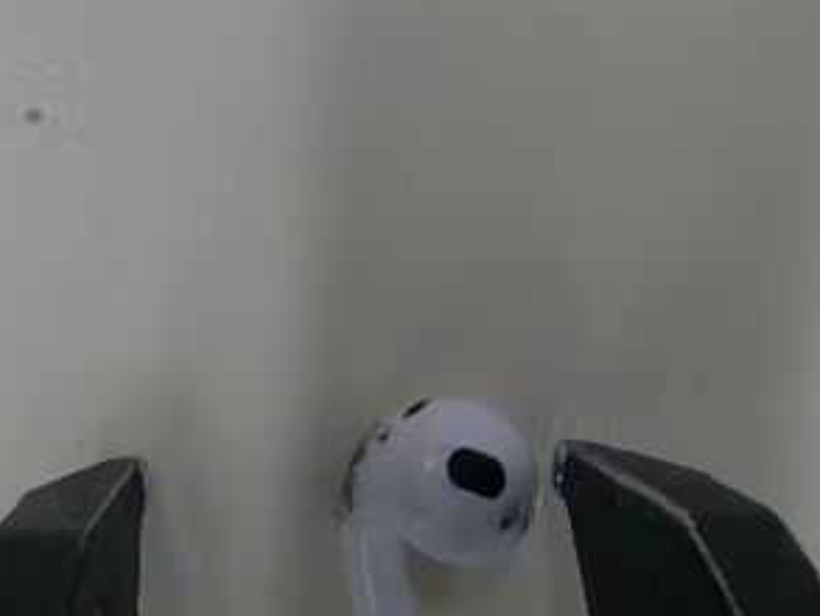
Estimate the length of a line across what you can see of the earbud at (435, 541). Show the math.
Actual size ≈ 1.7 cm
Edges: (342, 541), (524, 541)
Apparent size = 524 − 342 = 182 px
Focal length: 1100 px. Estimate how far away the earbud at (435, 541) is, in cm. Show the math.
Depth = focal length × actual size / apparent size = 1100 × 1.7 / 182 = 10.3 cm
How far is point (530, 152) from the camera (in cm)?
9.8
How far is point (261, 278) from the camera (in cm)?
10.0
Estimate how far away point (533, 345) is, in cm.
10.1
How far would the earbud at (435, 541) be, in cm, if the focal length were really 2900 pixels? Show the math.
Depth = focal length × actual size / apparent size = 2900 × 1.7 / 182 = 27.1 cm
